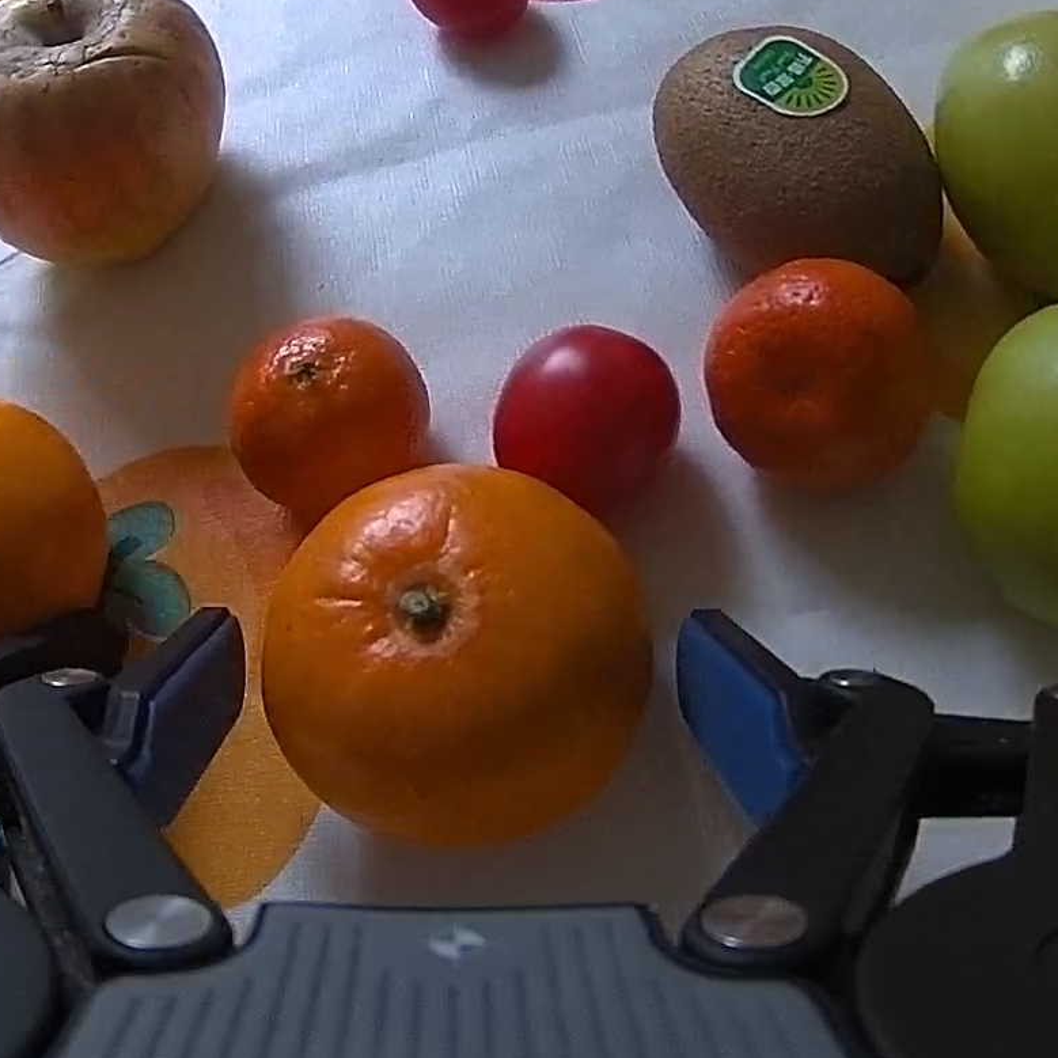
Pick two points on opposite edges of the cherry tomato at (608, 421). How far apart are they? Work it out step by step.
Actual size ~ 3.0 cm
Edges: (509, 372), (670, 452)
Size in the image = sqrt((670 - 509)**2 + (452 - 372)**2) = 180 px
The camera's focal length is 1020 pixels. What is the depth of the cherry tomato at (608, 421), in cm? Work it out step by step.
Distance from the camera = focal length * actual size / size in the image = 1020 * 3.0 / 180 = 17.0 cm
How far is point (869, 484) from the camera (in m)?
0.168
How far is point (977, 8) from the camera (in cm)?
22.3
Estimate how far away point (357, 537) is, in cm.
12.7
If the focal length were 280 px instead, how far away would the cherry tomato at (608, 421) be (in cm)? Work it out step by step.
Distance from the camera = focal length * actual size / size in the image = 280 * 3.0 / 180 = 4.7 cm
